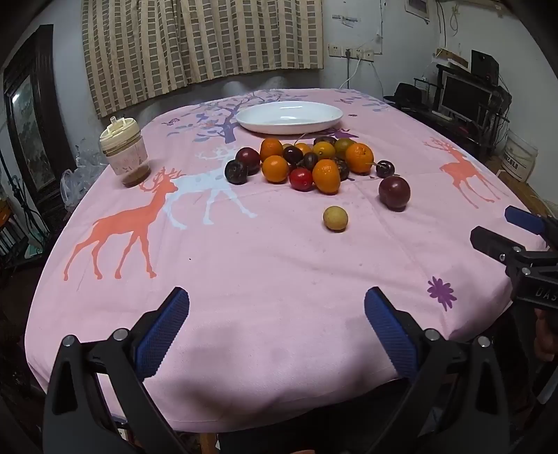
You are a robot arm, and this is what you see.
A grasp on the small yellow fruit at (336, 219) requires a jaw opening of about 0.026 m.
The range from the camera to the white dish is 0.502 m.
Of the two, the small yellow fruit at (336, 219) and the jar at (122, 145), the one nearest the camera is the small yellow fruit.
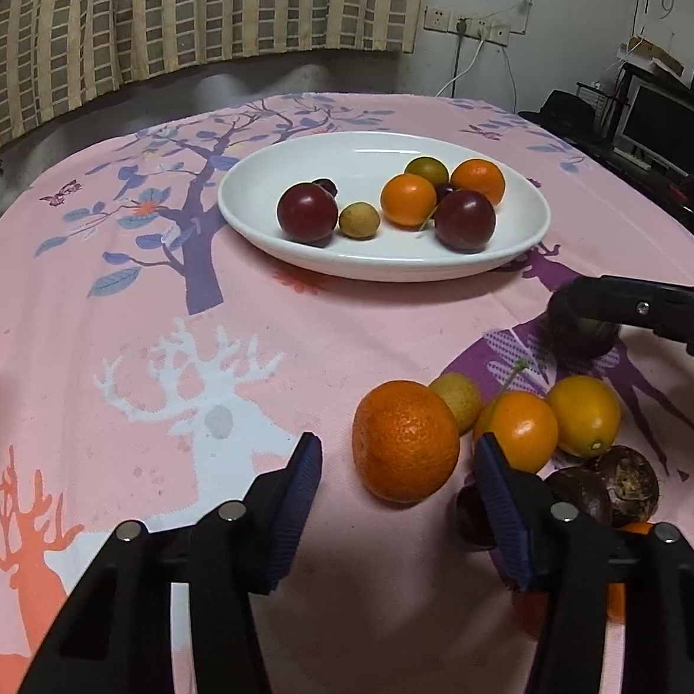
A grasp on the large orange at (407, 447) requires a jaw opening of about 0.037 m.
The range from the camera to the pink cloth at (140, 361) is 0.158 m.
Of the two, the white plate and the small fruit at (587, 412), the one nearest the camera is the small fruit.
